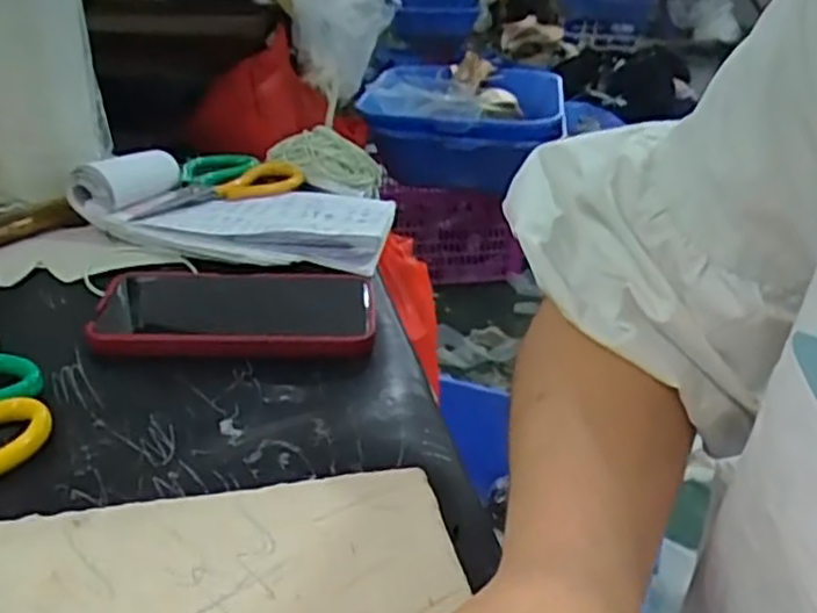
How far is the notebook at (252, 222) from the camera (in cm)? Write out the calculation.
Edge pixels: (68, 182), (382, 251)
Actual span ~ 24.9 cm
Span in pixels = sqrt((382 - 68)**2 + (251 - 182)**2) = 321 px
Focal length ~ 780 px
Distance from the camera = focal length * actual span / span in pixels = 780 * 24.9 / 321 = 60.5 cm
